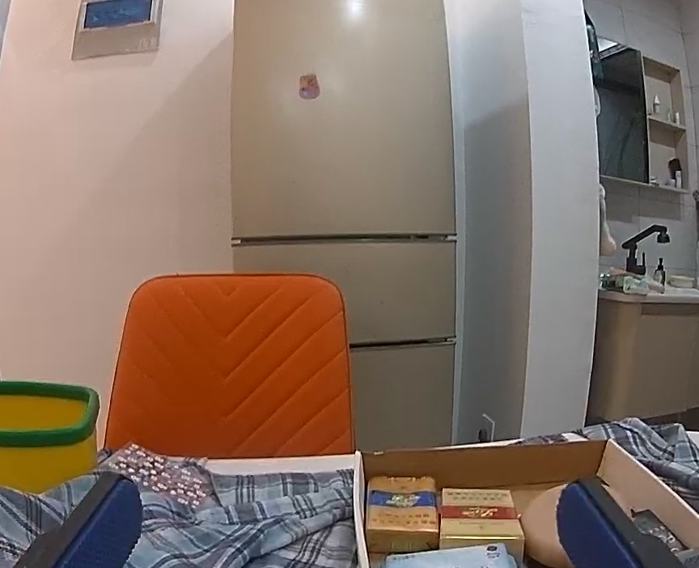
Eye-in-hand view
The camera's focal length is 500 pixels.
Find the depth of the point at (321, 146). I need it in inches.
Roughly 42.3in from the viewpoint.
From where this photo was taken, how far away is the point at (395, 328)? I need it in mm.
About 1134mm.
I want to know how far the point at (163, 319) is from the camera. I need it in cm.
The depth is 69.9cm.
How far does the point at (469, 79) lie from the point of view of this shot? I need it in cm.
It's 158.3cm away.
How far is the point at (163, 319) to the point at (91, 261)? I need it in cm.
Around 96.6cm.
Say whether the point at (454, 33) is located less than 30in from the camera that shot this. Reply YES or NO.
NO
